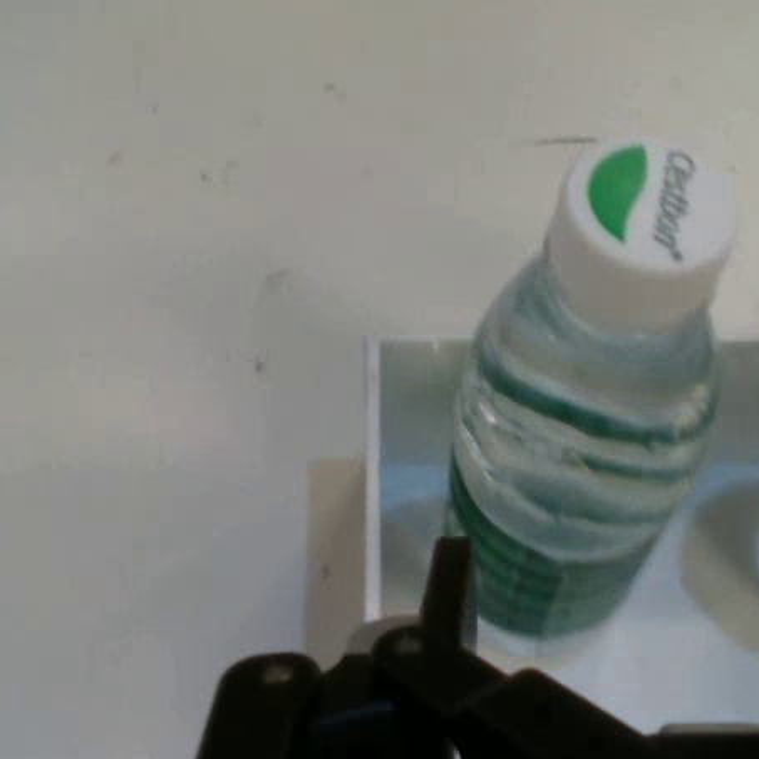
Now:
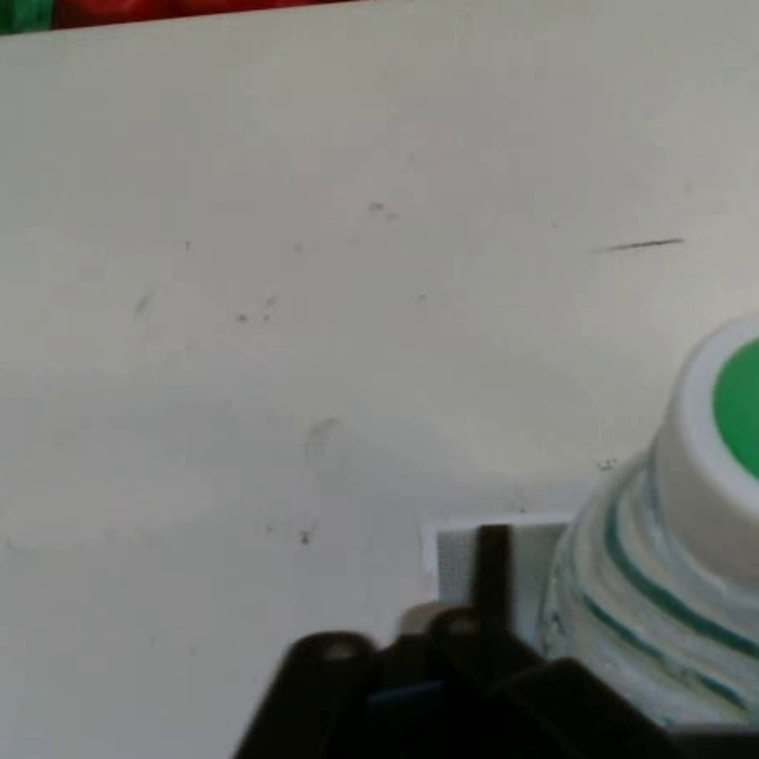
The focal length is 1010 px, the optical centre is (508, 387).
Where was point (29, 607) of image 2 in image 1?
[14, 408]
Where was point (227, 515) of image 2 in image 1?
[189, 343]
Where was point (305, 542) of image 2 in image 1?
[259, 370]
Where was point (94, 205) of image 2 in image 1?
[65, 66]
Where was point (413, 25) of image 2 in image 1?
out of view
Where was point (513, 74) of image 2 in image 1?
out of view
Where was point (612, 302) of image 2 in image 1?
[532, 188]
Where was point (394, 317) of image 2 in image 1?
[340, 187]
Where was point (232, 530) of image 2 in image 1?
[193, 356]
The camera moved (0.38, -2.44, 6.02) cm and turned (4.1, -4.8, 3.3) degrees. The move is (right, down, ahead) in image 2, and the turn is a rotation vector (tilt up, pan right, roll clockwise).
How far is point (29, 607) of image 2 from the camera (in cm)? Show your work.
Same point in image 1: (14, 408)
Lens distortion: small
Without the rotation = (14, 408) rotated by (-4.1, 4.8, -3.3) degrees = (117, 504)
Parallax in y = 504 − 607 = -103 px
Pixels from centre = 504 − 387 = 117 px
Depth = (focal length × move down − pixels from centre × move ahead) ÷ parallax = (1010 × (-2.44) − 117 × 6.02) ÷ (-103) = (-2464.4 − 704.34) ÷ (-103) = -3168.74 ÷ (-103) = 30.8 cm
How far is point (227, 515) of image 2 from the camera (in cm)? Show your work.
Same point in image 1: (189, 343)
Lens distortion: small
Without the rotation = (189, 343) rotated by (-4.1, 4.8, -3.3) degrees = (280, 431)
Parallax in y = 431 − 515 = -84 px
Pixels from centre = 431 − 387 = 44 px
Depth = (focal length × move down − pixels from centre × move ahead) ÷ parallax = (1010 × (-2.44) − 44 × 6.02) ÷ (-84) = (-2464.4 − 264.88) ÷ (-84) = -2729.28 ÷ (-84) = 32.5 cm
